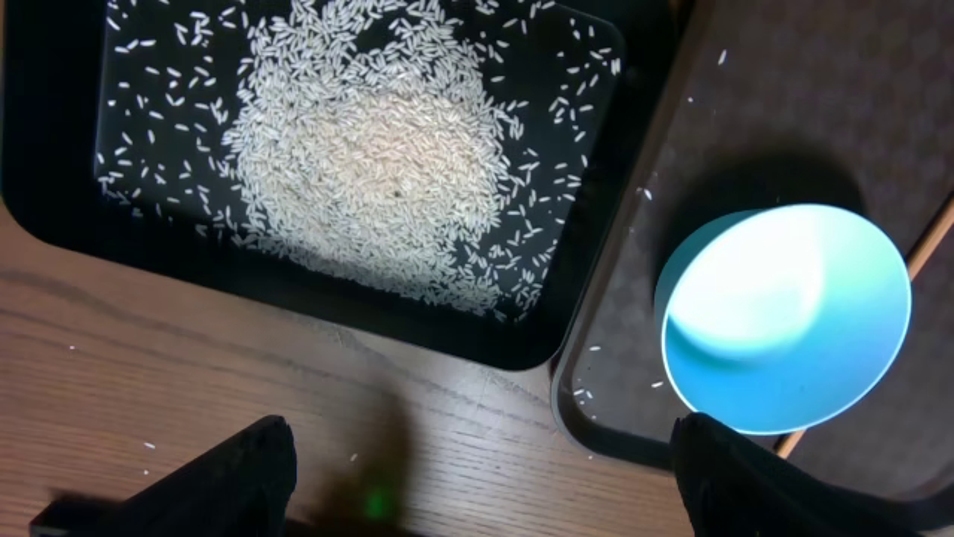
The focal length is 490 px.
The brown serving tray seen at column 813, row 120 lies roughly 0.26 meters from the fingertips.
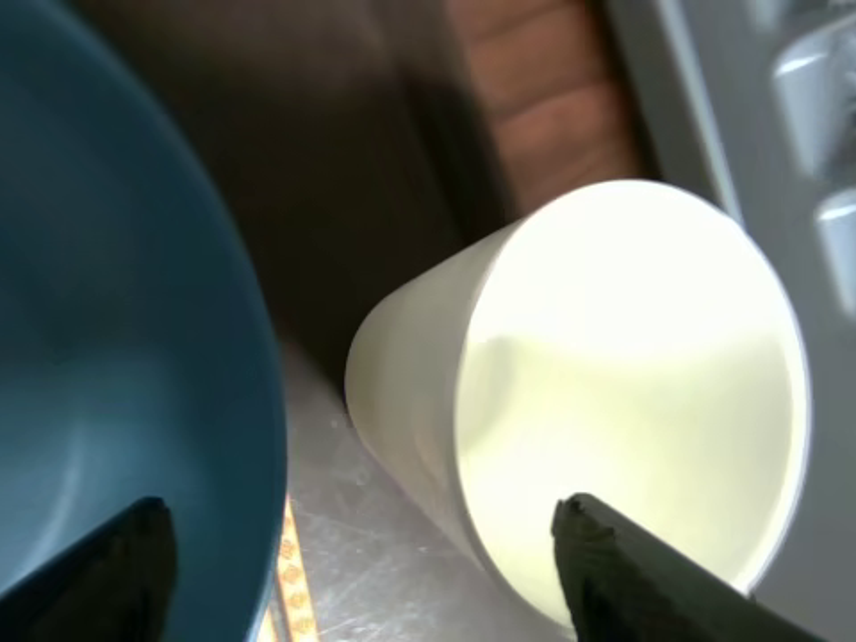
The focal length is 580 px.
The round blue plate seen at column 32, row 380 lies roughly 0.09 meters from the fingertips.
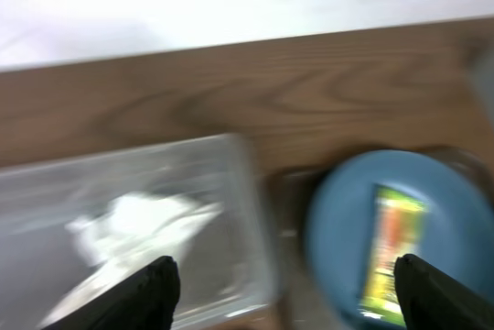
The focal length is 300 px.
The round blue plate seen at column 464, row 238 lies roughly 0.30 meters from the fingertips.
